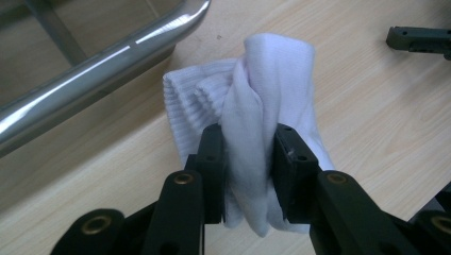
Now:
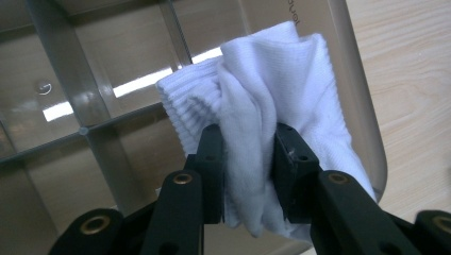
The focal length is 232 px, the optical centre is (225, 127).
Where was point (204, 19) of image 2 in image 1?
out of view
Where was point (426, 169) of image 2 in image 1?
[350, 45]
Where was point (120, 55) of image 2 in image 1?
out of view
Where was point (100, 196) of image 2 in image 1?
out of view
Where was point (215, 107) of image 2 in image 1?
moved
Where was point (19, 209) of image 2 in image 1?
out of view
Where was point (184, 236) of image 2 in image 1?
on the gripper
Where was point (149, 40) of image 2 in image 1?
out of view
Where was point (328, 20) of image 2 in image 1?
out of view
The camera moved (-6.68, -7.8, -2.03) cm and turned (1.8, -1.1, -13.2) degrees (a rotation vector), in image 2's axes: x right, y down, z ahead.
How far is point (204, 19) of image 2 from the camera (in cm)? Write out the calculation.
Match in image 1: out of view, so can't triangulate
Depth by eye ~ 16.5 cm
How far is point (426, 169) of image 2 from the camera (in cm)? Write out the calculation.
Match in image 1: (350, 45)
Lens distortion: small
Without the rotation = (350, 45) rotated by (-1.8, 1.1, 13.2) degrees = (369, 83)
Parallax in y = 83 - 169 = -86 px
Pixels from centre = 83 - 127 = -44 px
Depth = (focal length * move down - pixels from centre * move ahead) / parallax = (232 * (-7.8) - (-44) * (-2.03)) / (-86) = (-1809.6 - 89.32) / (-86) = -1898.92 / (-86) = 22.1 cm
